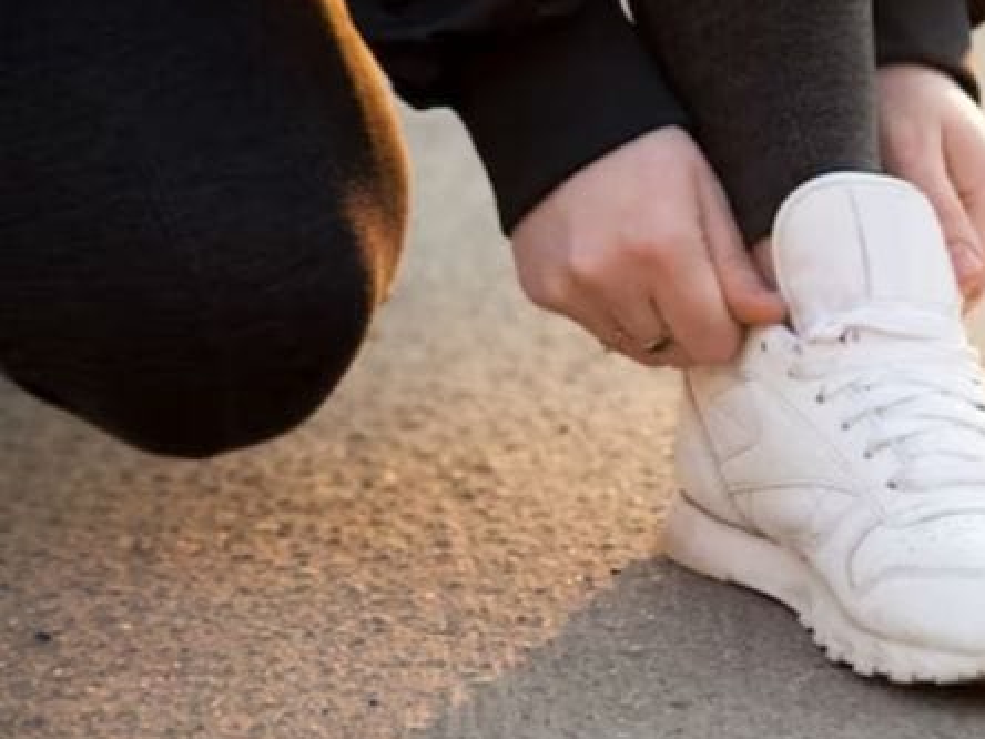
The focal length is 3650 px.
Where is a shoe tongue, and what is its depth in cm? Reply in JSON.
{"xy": [861, 249], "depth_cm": 151.6}
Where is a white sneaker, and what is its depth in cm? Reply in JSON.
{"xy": [888, 467], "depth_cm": 149.7}
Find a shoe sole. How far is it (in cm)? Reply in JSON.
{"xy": [859, 642], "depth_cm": 148.3}
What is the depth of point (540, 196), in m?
1.525
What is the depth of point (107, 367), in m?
1.538
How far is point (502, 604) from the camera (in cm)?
157.3
